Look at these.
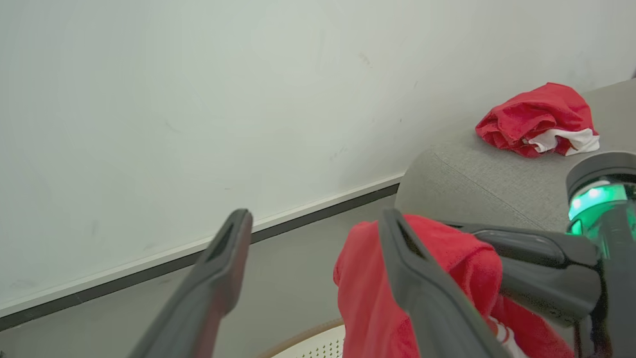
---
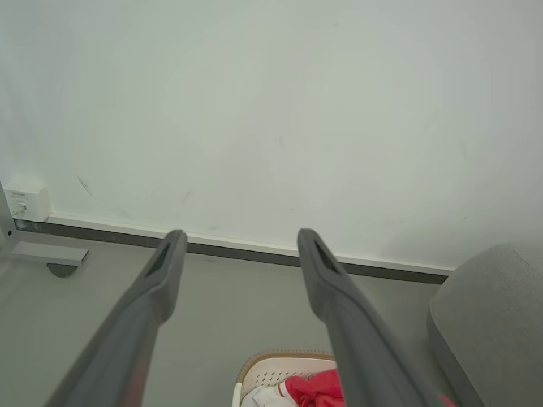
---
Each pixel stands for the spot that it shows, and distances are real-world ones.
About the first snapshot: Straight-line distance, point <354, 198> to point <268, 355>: twenty-two inches.
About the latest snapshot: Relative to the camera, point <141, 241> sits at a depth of thirty inches.
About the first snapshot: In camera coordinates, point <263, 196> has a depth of thirty-one inches.
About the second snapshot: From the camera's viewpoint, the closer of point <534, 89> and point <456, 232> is point <534, 89>.
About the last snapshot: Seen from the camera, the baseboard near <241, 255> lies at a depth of thirty-two inches.
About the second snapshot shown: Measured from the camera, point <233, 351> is twenty-three inches away.
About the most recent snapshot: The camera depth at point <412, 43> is twenty-three inches.
